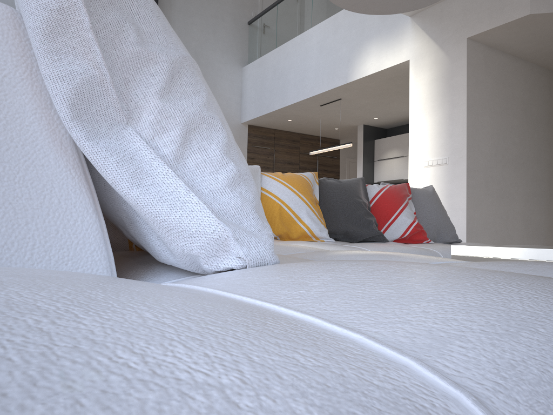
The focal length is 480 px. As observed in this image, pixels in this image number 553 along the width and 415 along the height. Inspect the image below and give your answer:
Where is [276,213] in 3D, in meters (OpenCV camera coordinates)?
(0.00, 0.03, 2.43)

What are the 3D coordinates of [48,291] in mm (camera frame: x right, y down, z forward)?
(-108, 40, 226)

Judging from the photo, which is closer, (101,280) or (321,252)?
(101,280)

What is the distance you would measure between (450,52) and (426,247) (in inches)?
136

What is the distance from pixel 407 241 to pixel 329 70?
438cm

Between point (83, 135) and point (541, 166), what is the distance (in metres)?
6.00

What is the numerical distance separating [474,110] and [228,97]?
495 cm

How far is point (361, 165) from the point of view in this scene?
28.6 ft

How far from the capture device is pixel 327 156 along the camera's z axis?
997 cm

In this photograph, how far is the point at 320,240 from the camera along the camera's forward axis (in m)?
2.48

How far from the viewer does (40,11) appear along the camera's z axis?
0.49 m

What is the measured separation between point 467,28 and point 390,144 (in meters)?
3.72

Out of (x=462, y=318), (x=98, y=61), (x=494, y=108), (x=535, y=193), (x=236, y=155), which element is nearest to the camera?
(x=462, y=318)

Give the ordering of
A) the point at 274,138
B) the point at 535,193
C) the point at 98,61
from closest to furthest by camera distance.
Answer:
the point at 98,61 → the point at 535,193 → the point at 274,138

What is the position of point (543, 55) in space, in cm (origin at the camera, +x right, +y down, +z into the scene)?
(293, -167, 526)

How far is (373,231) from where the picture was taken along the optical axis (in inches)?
106

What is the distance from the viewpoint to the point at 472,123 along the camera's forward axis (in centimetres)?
486

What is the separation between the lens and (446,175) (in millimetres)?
4983

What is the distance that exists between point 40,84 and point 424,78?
17.3 ft

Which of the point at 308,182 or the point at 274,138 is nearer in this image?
the point at 308,182

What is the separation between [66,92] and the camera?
0.51m

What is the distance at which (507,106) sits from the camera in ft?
17.1

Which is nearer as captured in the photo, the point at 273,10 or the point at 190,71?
the point at 190,71
